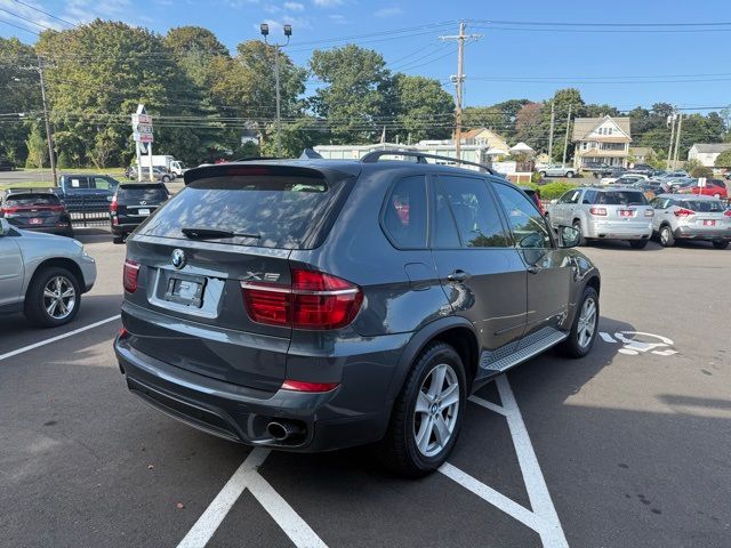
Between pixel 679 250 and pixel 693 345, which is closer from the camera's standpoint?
pixel 693 345

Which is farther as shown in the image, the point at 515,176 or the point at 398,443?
the point at 515,176

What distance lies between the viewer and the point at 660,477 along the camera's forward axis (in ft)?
10.7

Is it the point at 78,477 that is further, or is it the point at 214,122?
the point at 214,122

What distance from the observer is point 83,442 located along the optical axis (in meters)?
3.58

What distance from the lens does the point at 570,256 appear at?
16.8ft

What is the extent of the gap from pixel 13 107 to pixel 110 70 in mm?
22345

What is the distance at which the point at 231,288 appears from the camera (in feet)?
9.12

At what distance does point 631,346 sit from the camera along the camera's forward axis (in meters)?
6.05

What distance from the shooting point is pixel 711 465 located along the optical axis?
3422mm

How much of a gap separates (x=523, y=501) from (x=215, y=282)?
6.80 ft

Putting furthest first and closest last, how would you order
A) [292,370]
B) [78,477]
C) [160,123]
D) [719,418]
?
1. [160,123]
2. [719,418]
3. [78,477]
4. [292,370]

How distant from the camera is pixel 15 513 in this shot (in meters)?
2.80

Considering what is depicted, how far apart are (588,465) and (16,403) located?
423 cm

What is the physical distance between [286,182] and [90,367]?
3.28 metres

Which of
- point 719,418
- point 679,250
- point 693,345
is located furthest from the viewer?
point 679,250

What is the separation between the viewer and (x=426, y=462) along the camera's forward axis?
10.5ft

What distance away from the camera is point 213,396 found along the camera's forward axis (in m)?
2.76

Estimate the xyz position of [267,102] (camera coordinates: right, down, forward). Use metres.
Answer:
(-14.47, -25.48, 79.75)

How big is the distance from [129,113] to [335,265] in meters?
67.1

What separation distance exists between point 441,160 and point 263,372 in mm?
2473

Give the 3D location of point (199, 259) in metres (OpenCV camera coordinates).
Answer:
(-0.90, -0.08, 2.90)

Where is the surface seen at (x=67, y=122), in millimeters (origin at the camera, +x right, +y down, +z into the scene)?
(-34300, -17446, 62031)
